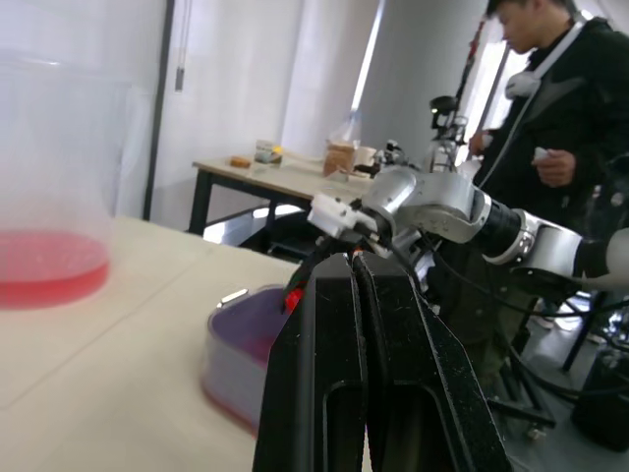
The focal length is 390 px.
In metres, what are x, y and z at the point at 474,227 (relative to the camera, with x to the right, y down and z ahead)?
(0.154, -0.008, 0.375)

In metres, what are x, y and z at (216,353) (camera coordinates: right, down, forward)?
(-0.082, 0.097, 0.320)

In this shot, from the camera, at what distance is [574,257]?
37.9 cm

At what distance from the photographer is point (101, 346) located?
39.3 cm

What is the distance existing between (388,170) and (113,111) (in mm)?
318

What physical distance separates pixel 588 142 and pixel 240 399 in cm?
98.9

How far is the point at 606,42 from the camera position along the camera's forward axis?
89.2cm

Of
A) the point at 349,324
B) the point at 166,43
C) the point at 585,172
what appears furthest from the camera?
the point at 166,43

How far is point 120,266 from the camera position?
0.56m

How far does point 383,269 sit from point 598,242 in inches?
15.36

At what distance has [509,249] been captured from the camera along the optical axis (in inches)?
15.52

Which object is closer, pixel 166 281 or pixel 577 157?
pixel 166 281

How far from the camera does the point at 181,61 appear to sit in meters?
1.24

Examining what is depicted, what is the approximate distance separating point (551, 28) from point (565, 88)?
18.2 centimetres

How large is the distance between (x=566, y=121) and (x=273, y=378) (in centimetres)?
109.6

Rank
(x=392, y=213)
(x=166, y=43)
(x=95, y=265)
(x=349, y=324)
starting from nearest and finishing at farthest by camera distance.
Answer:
(x=349, y=324) < (x=392, y=213) < (x=95, y=265) < (x=166, y=43)

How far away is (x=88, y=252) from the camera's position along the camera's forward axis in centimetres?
46.6

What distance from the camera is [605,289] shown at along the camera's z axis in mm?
365

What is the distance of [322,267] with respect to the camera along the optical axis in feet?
0.26

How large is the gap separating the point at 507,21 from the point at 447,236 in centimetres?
92.8

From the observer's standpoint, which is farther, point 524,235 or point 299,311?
point 524,235

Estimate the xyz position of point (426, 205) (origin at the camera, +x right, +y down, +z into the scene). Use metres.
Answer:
(0.105, -0.030, 0.367)

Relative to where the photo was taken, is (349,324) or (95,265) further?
(95,265)
